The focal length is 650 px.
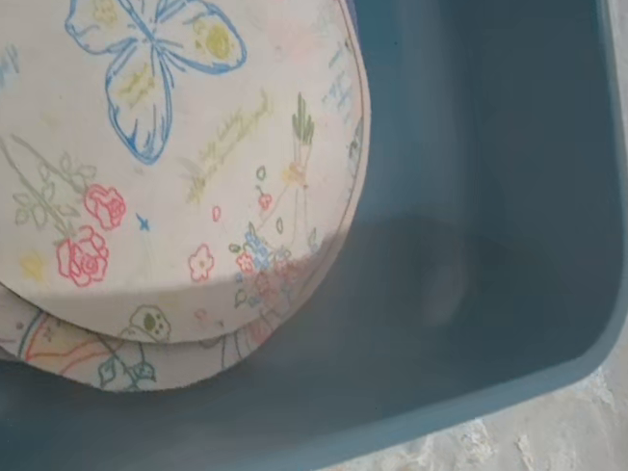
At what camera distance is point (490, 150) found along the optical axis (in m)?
0.300

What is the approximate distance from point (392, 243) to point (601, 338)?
8.1cm

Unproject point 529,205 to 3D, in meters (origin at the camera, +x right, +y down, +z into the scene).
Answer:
(0.083, -0.009, 0.288)

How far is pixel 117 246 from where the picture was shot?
0.187 m

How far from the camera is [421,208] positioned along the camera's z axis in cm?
29.2

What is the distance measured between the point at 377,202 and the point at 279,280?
0.070m

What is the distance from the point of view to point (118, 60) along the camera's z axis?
194 mm

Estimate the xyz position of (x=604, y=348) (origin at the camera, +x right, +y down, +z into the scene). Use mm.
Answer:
(98, 39, 247)

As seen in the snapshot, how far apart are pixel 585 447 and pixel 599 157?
0.521 feet

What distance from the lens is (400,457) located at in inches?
10.61

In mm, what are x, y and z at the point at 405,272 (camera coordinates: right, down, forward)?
(36, 16, 282)

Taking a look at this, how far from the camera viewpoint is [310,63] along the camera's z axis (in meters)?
0.239

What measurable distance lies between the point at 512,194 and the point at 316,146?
0.323ft

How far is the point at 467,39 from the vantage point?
305mm

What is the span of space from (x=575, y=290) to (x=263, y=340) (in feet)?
0.400

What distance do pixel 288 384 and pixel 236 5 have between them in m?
0.121

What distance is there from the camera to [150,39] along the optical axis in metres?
0.201

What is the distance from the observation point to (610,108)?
0.877ft
